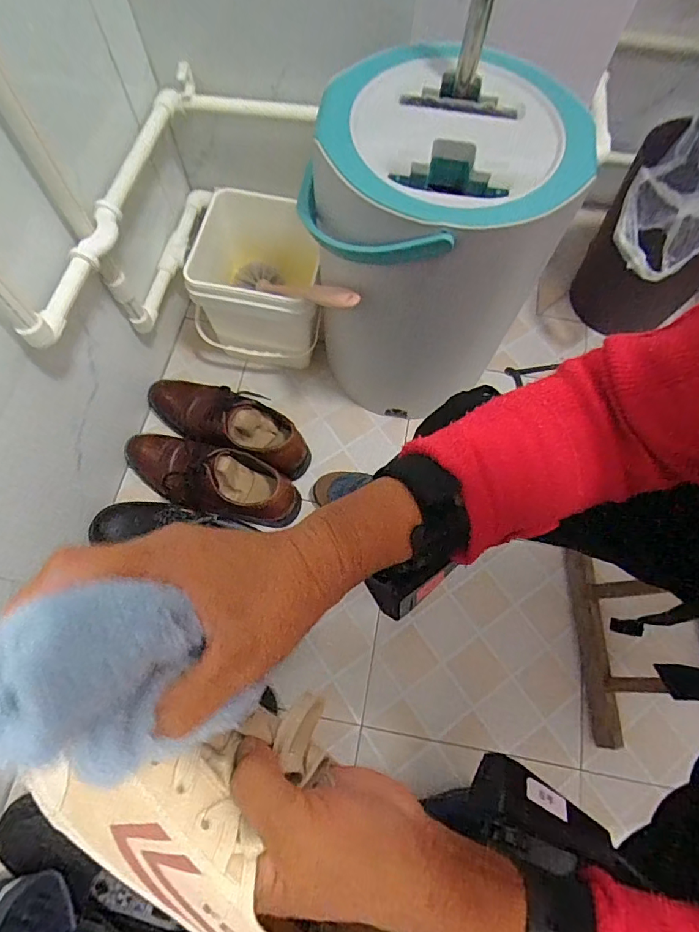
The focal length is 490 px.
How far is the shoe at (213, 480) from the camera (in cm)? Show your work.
Edges: (125, 460), (302, 503)
True size parallel to the image plane ≈ 27.1 cm
Size in pixels = √((302 - 125)² + (503 - 460)²) = 182 px
Distance = focal length · true size / size in pixels = 490 · 27.1 / 182 = 73.0 cm
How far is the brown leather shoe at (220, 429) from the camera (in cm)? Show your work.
Edges: (149, 389), (311, 454)
True size parallel to the image plane ≈ 27.3 cm
Size in pixels = √((311 - 149)² + (454 - 389)²) = 175 px
Distance = focal length · true size / size in pixels = 490 · 27.3 / 175 = 76.4 cm
